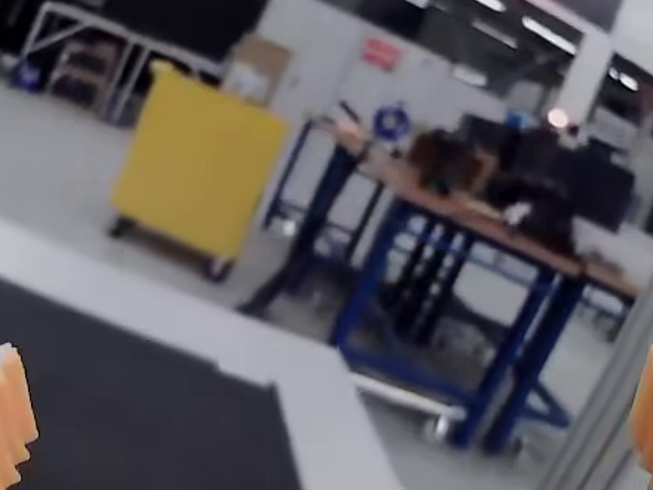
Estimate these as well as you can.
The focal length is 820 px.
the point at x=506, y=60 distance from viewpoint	227.4in
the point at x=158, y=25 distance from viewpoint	229.9in
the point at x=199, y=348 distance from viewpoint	39.3in
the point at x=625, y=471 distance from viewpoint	33.2in
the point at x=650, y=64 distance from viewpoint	228.3in
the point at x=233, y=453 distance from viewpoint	29.9in
